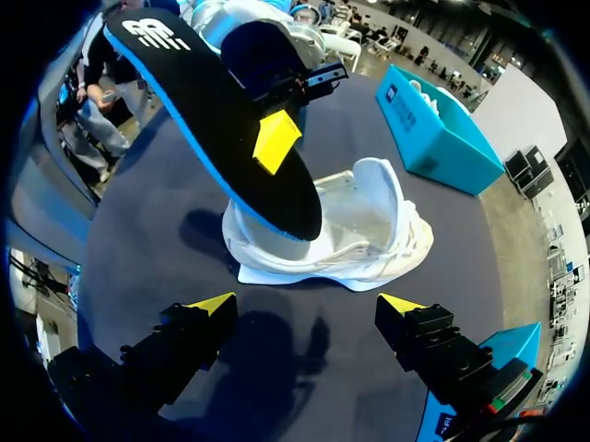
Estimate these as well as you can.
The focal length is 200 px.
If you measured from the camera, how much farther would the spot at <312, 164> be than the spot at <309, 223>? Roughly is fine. 170 millimeters
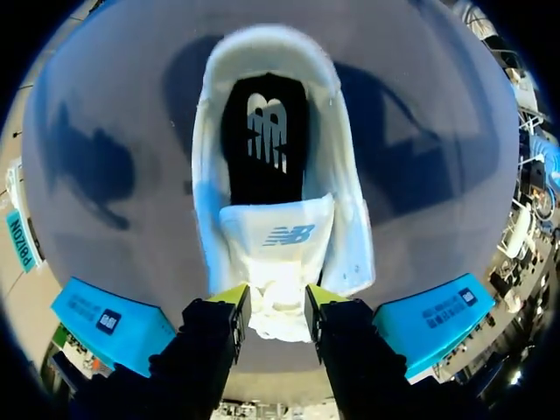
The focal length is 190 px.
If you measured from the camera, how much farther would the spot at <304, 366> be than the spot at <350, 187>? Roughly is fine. 288 millimeters
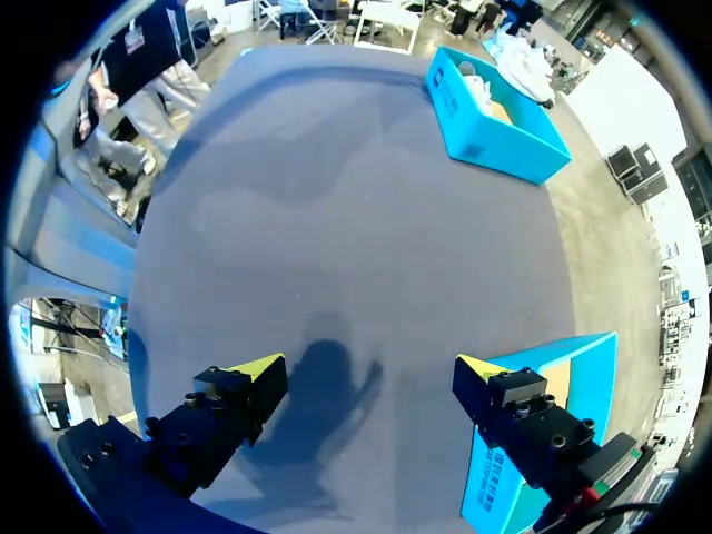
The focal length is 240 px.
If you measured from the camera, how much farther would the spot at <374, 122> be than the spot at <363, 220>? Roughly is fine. 63 millimeters
